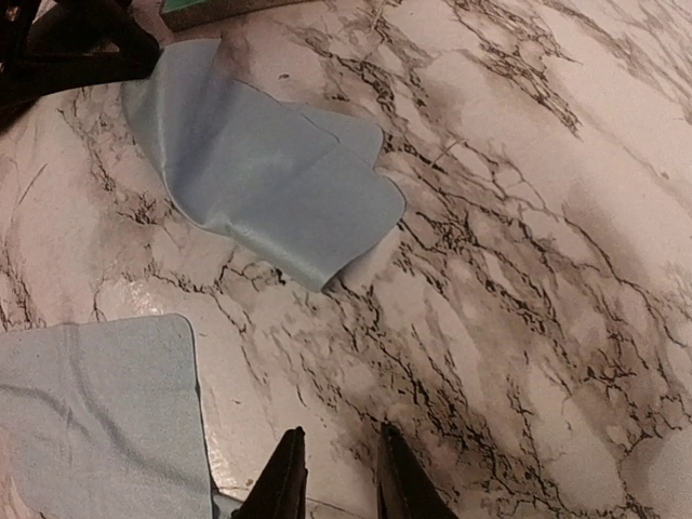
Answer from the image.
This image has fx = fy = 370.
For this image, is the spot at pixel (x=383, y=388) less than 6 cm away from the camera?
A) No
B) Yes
A)
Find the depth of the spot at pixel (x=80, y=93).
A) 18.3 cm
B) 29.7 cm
A)
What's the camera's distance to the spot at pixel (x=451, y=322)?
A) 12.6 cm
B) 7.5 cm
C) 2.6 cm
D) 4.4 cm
A)
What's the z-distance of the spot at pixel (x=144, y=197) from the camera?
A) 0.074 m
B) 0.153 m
B)
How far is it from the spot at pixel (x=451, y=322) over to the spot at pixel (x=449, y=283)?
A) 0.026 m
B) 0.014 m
B)
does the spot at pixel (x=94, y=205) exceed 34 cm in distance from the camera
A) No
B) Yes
A)
